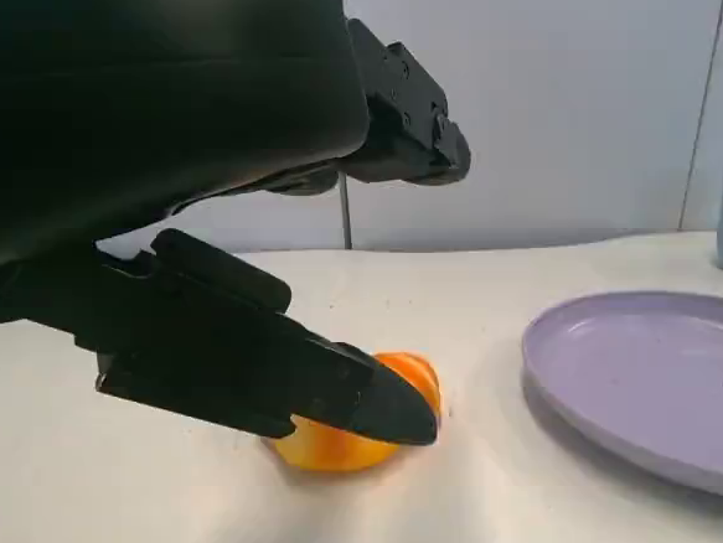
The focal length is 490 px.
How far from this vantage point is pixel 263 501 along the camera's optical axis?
0.811 ft

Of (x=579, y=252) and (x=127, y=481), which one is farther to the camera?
(x=579, y=252)

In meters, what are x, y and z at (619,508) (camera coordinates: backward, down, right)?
(-0.221, 0.111, 0.120)

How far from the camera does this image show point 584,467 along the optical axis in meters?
0.25

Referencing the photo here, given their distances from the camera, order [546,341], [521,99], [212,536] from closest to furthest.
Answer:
[212,536]
[546,341]
[521,99]

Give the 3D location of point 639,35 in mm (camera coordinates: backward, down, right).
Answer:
(-452, -227, 265)

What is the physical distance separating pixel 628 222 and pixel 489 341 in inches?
11.24

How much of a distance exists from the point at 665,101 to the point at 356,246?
366 millimetres

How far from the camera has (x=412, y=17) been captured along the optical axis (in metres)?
0.47

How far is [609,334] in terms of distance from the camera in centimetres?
35.1

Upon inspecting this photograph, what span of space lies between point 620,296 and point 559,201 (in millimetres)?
203

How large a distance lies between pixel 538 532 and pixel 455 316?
0.23 m

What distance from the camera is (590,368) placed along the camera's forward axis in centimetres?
31.7

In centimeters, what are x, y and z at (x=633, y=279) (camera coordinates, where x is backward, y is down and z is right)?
(-45.8, 0.8, 26.0)

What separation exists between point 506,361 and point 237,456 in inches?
7.69

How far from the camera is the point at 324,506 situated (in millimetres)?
241

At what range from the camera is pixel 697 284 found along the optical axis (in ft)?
1.43

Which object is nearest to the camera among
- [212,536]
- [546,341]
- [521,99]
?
[212,536]

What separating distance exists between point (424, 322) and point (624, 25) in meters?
0.34

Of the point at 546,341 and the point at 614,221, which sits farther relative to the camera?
the point at 614,221

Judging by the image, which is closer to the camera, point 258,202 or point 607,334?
point 607,334

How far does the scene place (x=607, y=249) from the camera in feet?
1.76

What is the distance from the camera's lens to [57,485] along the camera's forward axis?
0.891 ft
